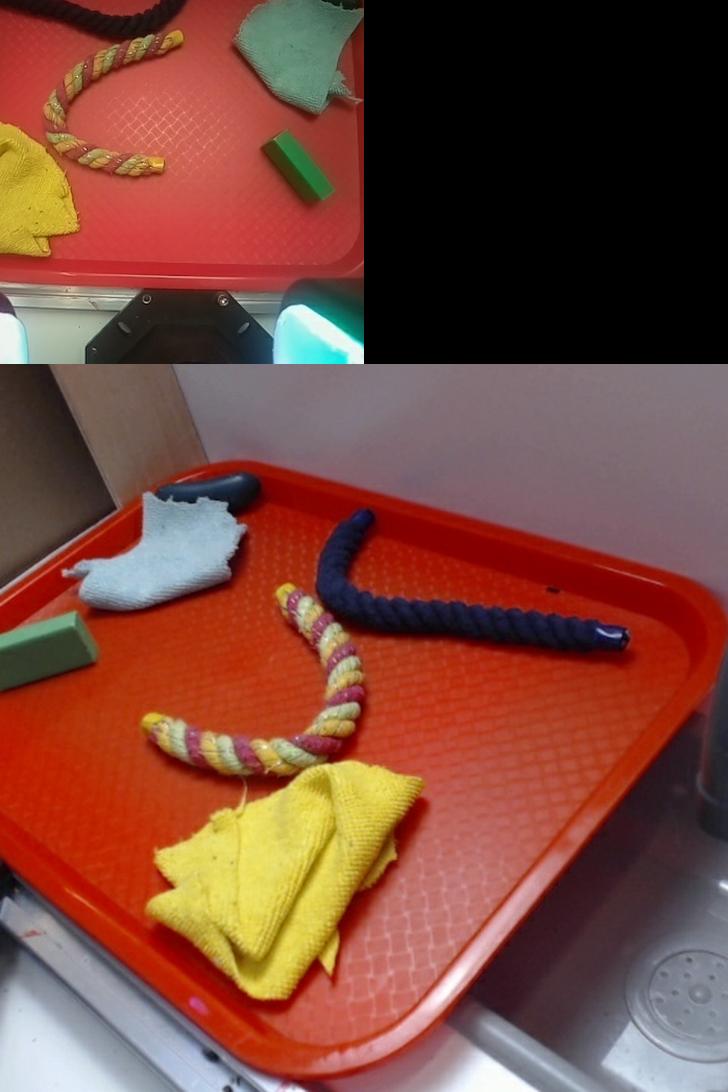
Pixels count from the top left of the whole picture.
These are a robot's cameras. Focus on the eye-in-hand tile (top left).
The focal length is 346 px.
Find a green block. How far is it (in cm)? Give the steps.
Pixel: (297, 166)
Opposite edges: (274, 138), (323, 200)
Size in the image = √((323 − 274)² + (200 − 138)²) = 79 px
True size ≈ 6.0 cm
Distance = focal length × true size / size in the image = 346 × 6.0 / 79 = 26.3 cm
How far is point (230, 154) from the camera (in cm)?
28.9
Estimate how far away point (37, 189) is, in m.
0.279
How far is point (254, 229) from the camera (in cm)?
28.2
